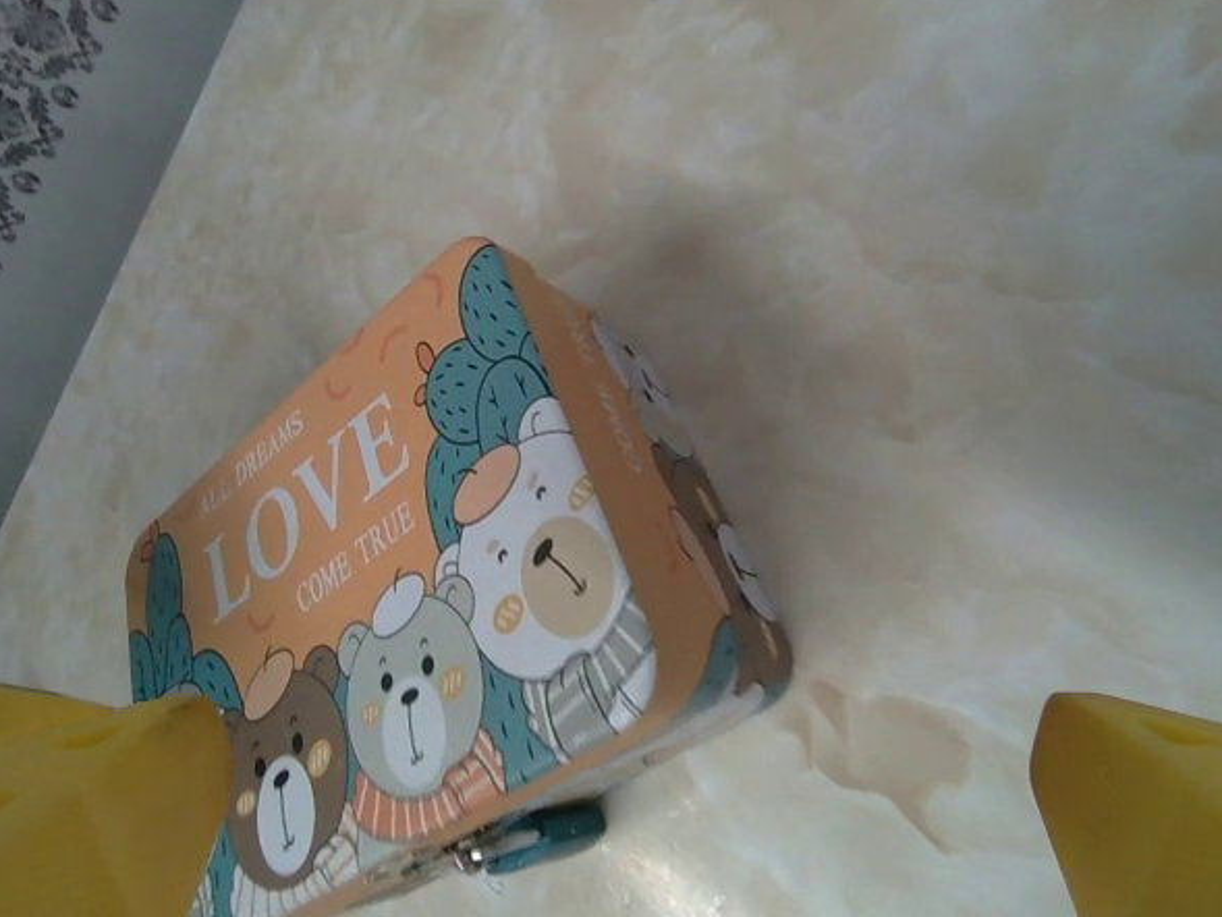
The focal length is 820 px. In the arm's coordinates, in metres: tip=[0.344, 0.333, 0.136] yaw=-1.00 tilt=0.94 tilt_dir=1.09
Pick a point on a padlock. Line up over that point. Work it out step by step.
Padlock: pixel (546, 835)
Spot straight below the gripper: (926, 718)
Gap right in the picture: about -0.094 m
Gap up in the picture: about -0.029 m
Picture right, in the arm's axes = (cos(yaw), sin(yaw)) = (cos(-1.00), sin(-1.00)) = (0.540, -0.841)
Picture up, in the arm's axes = (-sin(yaw), cos(yaw)) = (0.841, 0.540)
Move = gap right * picture right + gap up * picture up = -0.094 * (0.540, -0.841) + (-0.029) * (0.841, 0.540) = (-0.075, 0.063) m
Target = tip + move = (0.344, 0.333) + (-0.075, 0.063) = (0.269, 0.396) m
Distance to move = sqrt((-0.075)^2 + 0.063^2) = 0.098 m
Lined up before moving (within 0.02 m)? 0.098 >= 0.02, so no
